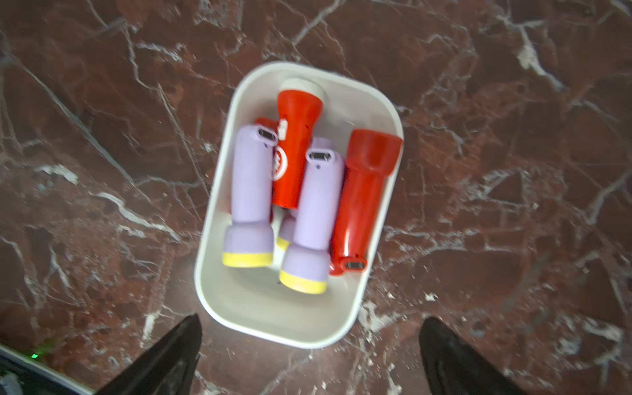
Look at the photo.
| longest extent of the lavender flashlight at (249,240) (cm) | 12.0 |
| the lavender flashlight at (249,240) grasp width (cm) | 3.7 |
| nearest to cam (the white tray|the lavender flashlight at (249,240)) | lavender flashlight |
